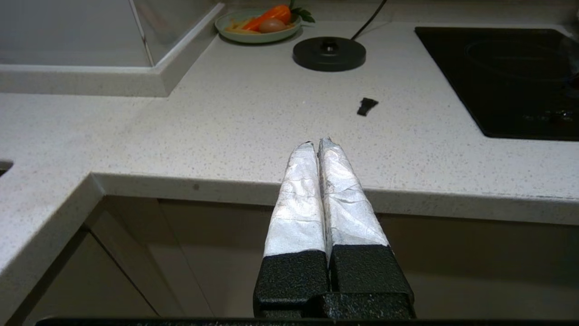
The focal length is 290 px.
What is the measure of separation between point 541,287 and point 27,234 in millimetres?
667

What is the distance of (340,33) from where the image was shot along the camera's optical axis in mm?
682

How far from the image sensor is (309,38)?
24.23 inches

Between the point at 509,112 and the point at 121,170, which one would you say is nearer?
the point at 121,170

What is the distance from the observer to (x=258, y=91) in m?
0.484

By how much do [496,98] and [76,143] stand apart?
604mm

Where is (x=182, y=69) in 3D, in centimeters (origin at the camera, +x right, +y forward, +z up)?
(-19.1, 52.8, 17.4)

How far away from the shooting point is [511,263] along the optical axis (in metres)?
0.413

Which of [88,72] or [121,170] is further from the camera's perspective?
[88,72]

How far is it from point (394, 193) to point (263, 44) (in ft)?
1.545

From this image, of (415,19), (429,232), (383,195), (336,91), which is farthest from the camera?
(415,19)

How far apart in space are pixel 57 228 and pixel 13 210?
4.8cm

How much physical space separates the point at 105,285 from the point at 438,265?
1.564 feet

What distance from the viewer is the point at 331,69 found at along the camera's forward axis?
1.742ft

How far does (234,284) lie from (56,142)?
0.359 metres

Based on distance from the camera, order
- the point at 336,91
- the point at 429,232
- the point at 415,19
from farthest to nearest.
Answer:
the point at 415,19 > the point at 336,91 > the point at 429,232

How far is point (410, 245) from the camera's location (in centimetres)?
41.1

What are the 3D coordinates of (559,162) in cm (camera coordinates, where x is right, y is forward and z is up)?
(32.2, 34.7, 0.5)

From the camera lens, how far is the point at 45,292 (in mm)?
305

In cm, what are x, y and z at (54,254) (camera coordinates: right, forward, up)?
(-24.3, 30.2, -9.1)

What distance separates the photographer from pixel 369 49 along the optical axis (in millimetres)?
611

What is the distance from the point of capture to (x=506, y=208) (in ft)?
1.052
